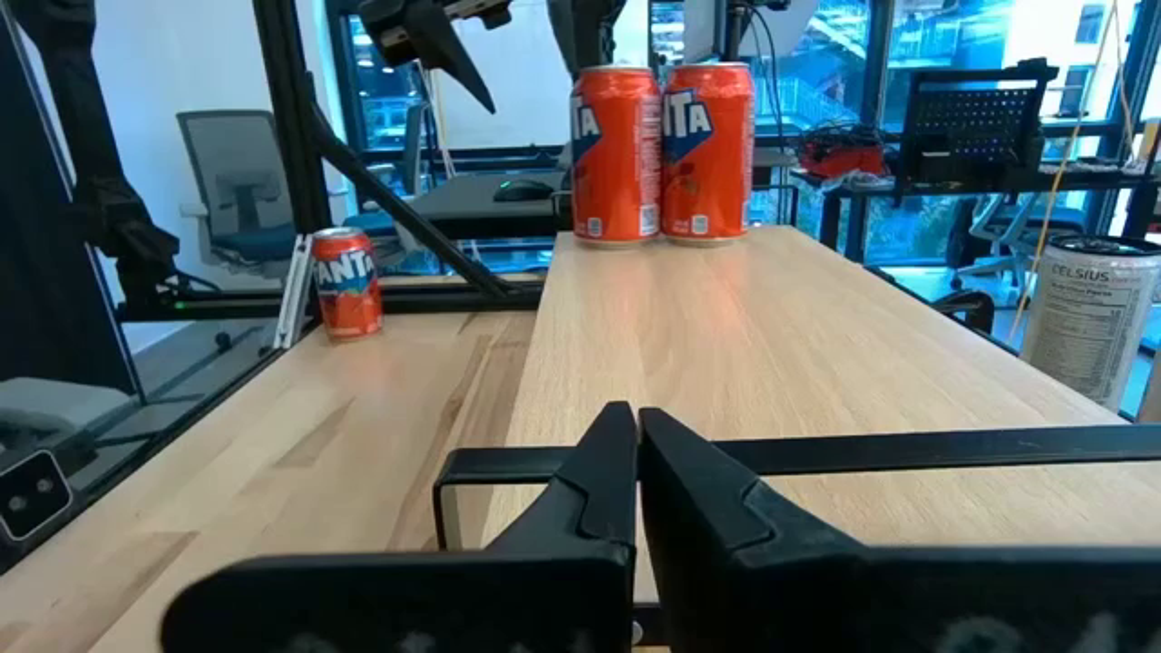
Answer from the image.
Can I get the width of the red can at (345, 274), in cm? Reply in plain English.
Width-wise, the red can at (345, 274) comes in at 6.4cm.
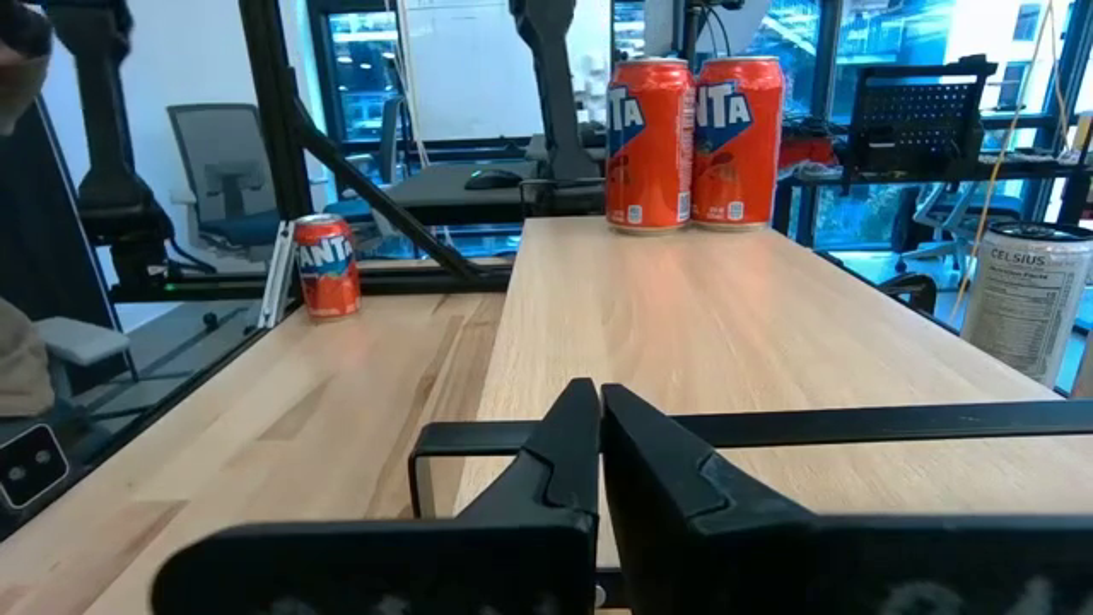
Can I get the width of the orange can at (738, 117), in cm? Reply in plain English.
Width-wise, the orange can at (738, 117) comes in at 6.0cm.
